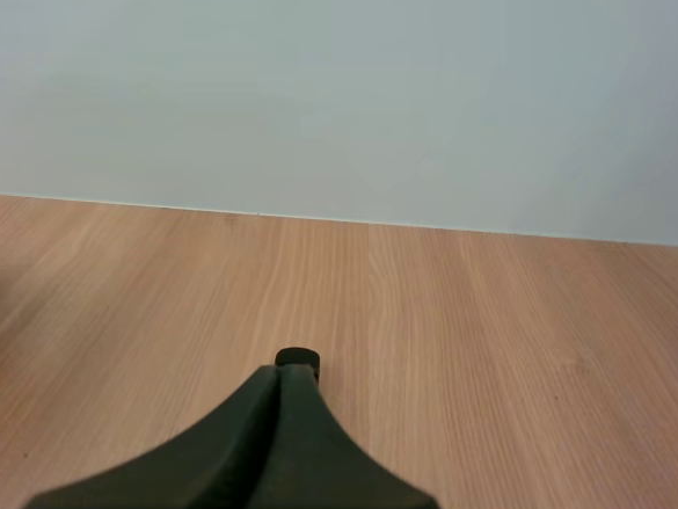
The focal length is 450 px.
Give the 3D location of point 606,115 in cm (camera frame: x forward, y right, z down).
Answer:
(36.3, 21.6, -11.2)

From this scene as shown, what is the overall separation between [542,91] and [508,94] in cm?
2.7

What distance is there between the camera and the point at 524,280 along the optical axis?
37.3 cm

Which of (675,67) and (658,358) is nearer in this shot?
(658,358)

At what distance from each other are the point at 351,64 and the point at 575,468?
0.308 meters

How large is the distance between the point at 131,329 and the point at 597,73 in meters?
0.390

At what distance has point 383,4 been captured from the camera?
32.5 centimetres

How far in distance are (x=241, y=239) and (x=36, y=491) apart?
0.768 ft

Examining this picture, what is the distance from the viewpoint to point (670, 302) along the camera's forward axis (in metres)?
0.361

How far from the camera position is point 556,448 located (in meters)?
0.245

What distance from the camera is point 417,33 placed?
335 mm

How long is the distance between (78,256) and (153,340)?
0.420ft

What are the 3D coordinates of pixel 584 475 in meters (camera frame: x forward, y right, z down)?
(0.232, 0.128, 0.116)

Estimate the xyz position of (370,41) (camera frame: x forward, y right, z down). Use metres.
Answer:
(0.340, 0.023, -0.161)

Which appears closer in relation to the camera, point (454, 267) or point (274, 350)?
point (274, 350)

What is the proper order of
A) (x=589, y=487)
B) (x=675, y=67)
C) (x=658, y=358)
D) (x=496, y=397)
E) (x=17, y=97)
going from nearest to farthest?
(x=589, y=487), (x=496, y=397), (x=658, y=358), (x=675, y=67), (x=17, y=97)

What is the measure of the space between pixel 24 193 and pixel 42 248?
0.107m

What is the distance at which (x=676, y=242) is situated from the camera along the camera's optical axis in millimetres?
429

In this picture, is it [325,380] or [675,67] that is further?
[675,67]

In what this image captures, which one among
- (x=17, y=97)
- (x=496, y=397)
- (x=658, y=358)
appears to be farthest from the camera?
(x=17, y=97)

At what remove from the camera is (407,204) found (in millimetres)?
421

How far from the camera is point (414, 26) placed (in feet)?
1.091

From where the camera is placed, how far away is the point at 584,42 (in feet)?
1.093
